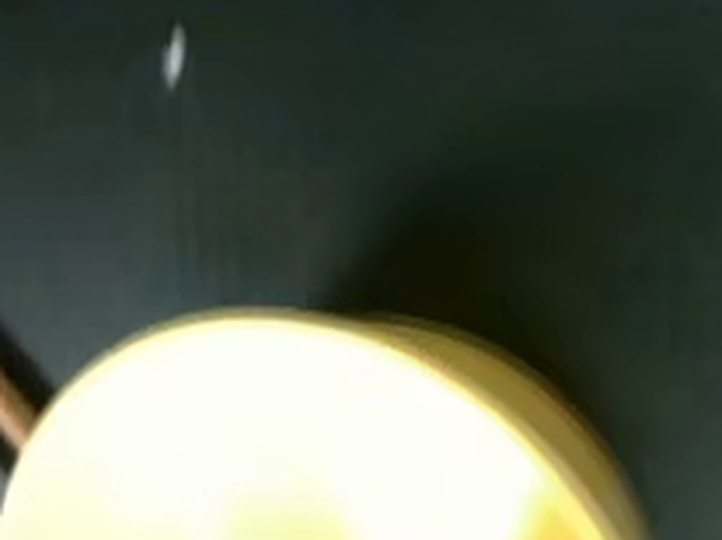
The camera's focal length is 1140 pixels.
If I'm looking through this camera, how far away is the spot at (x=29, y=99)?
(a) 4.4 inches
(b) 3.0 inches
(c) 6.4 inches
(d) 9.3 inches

d

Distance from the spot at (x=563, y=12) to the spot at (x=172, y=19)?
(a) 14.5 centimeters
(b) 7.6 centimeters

b

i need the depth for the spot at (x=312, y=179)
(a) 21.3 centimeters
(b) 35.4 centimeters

a

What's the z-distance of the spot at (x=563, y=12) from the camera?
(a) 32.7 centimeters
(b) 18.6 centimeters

b

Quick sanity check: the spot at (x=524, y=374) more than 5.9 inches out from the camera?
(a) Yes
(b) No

a

